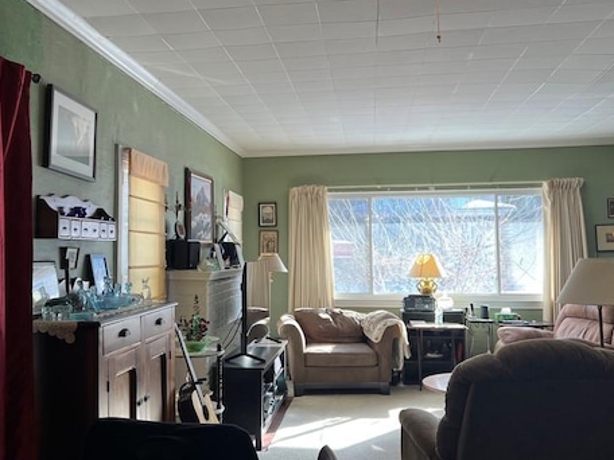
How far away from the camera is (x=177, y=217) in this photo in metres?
4.87

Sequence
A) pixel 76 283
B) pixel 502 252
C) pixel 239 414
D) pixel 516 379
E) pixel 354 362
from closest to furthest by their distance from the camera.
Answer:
pixel 516 379, pixel 76 283, pixel 239 414, pixel 354 362, pixel 502 252

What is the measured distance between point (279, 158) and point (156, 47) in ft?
13.7

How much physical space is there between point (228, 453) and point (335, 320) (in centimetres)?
497

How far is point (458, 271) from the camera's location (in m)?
7.48

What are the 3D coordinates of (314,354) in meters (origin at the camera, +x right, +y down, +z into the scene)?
(0.07, 1.24, 6.03)

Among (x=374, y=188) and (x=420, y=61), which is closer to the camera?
(x=420, y=61)

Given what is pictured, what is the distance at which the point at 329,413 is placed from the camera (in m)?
5.33

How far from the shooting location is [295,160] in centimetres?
771

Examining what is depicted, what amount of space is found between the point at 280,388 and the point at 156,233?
2136mm

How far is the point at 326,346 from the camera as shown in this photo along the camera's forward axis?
628cm

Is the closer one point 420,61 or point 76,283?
point 76,283

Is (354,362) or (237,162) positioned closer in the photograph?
(354,362)

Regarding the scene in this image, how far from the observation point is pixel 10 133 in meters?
2.38

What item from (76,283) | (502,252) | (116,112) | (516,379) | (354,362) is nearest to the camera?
(516,379)

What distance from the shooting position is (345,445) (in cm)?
441

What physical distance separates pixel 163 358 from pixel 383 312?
3596mm

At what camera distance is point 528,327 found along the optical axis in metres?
6.41

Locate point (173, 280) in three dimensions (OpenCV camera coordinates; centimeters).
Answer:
(-101, 38, 447)

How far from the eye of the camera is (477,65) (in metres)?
4.20

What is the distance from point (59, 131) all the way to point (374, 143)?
16.0 feet

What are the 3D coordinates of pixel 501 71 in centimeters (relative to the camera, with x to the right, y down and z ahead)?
(139, -114, 439)

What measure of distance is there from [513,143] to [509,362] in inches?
214
